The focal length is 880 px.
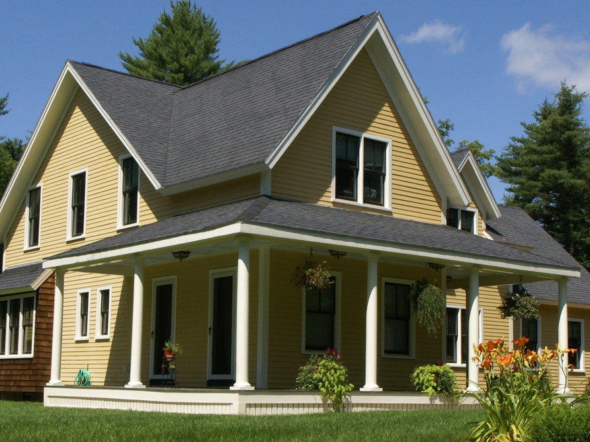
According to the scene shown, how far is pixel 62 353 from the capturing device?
83.5 feet

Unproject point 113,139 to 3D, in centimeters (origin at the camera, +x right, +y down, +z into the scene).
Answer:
(-495, -222, 2419)

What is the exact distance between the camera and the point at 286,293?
1922 centimetres

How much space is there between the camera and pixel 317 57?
849 inches

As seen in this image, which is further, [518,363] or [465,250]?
[465,250]

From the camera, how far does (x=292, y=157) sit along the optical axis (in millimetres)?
19753

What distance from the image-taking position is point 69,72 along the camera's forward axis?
25618mm

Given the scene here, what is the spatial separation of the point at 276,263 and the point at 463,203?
6239mm

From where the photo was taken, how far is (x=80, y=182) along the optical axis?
2571 centimetres

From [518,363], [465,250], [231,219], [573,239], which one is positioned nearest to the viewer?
[518,363]

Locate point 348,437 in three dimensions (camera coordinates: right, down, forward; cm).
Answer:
(74, 298, 1219)

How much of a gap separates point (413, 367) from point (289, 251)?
501cm

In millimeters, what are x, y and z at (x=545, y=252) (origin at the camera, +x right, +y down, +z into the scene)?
(8835, 1097, 31108)

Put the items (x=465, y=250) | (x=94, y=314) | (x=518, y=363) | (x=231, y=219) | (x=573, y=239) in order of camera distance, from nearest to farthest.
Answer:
(x=518, y=363) < (x=231, y=219) < (x=465, y=250) < (x=94, y=314) < (x=573, y=239)

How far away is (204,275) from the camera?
20.4 m

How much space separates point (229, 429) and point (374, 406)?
5.37 meters

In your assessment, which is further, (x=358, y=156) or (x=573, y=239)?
(x=573, y=239)

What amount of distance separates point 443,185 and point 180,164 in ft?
22.1

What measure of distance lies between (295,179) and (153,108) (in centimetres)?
721

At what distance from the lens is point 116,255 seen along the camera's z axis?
1881 cm

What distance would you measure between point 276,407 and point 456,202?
935 centimetres

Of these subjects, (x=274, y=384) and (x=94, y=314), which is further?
(x=94, y=314)

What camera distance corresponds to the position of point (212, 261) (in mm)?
20213
